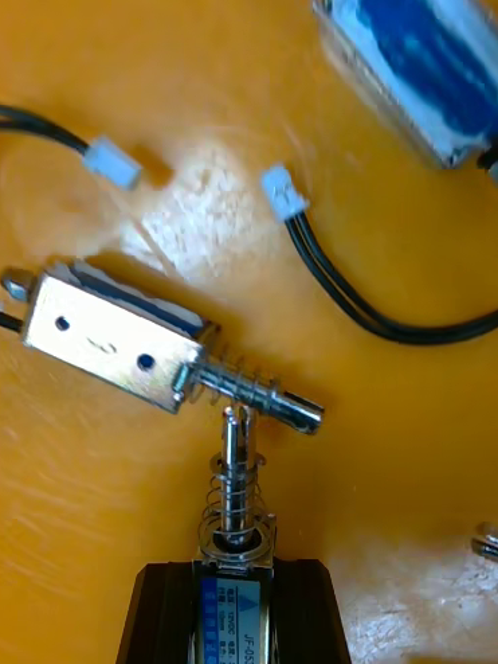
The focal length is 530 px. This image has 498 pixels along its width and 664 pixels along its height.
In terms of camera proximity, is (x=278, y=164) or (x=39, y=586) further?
(x=39, y=586)

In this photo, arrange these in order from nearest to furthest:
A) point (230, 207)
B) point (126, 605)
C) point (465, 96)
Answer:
point (465, 96)
point (230, 207)
point (126, 605)

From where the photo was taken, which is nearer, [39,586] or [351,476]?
[351,476]

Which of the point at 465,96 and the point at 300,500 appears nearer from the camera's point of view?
the point at 465,96

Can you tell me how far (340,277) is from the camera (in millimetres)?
89

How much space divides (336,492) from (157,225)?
60 mm

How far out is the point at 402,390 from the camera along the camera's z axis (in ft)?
0.306

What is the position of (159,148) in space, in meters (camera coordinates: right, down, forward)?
(-0.016, -0.032, 0.091)

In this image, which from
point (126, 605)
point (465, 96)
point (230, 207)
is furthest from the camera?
point (126, 605)

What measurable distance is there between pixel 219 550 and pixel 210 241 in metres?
0.054

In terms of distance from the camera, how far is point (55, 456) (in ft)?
0.363

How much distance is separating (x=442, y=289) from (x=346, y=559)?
0.055m

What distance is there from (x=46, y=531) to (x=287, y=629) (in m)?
0.061

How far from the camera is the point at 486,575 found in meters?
0.099

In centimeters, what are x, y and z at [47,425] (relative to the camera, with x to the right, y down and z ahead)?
(-4.2, 1.9, 10.9)

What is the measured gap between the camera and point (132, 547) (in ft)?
0.369

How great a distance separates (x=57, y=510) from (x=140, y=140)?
0.260ft

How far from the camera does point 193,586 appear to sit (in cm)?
9.2

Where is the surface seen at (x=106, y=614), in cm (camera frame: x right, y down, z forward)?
(-3.2, 6.4, 11.8)

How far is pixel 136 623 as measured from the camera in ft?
0.274

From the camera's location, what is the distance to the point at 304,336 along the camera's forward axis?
0.094 meters

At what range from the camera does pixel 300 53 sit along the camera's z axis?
0.083m
